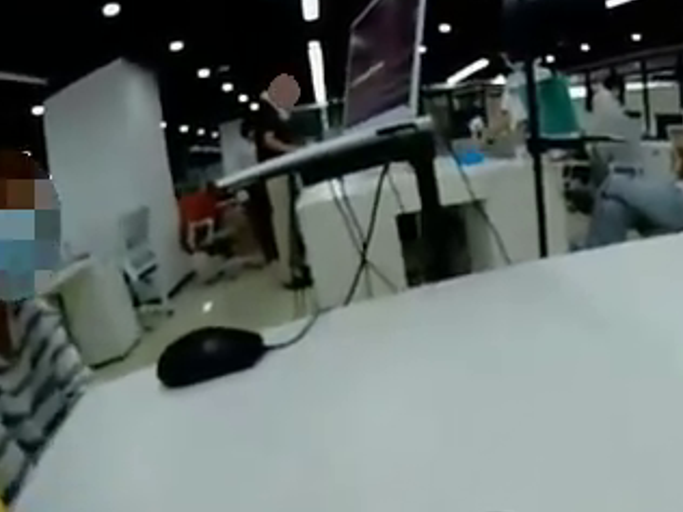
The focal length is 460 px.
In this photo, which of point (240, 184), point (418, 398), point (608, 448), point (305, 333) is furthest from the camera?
point (240, 184)

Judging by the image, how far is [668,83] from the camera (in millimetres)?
4424

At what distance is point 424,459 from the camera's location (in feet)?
0.699

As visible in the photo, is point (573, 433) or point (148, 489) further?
point (148, 489)

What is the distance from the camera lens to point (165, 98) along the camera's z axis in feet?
15.000

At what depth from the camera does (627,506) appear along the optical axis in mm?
139

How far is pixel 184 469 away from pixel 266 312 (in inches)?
115.41

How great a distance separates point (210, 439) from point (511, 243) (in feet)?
5.948

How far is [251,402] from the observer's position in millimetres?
324

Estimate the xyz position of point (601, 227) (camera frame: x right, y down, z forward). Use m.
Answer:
(1.177, -0.170, 1.877)

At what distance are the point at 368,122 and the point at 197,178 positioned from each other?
472.3 centimetres

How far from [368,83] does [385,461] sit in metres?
0.613

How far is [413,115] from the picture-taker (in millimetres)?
525

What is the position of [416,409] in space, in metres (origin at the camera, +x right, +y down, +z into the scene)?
(0.043, 0.091, 0.260)

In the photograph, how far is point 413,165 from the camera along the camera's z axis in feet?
2.426

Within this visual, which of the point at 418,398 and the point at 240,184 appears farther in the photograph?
the point at 240,184

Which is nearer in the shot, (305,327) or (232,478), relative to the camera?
(232,478)

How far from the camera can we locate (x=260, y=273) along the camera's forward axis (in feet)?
14.803

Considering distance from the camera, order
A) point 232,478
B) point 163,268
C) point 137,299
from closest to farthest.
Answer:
1. point 232,478
2. point 137,299
3. point 163,268

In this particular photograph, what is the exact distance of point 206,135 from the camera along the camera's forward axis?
514.3cm

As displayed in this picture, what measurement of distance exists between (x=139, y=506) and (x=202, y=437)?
71 millimetres

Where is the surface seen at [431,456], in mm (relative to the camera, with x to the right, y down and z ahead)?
(42, 101, 213)

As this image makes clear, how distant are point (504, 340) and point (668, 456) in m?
0.169
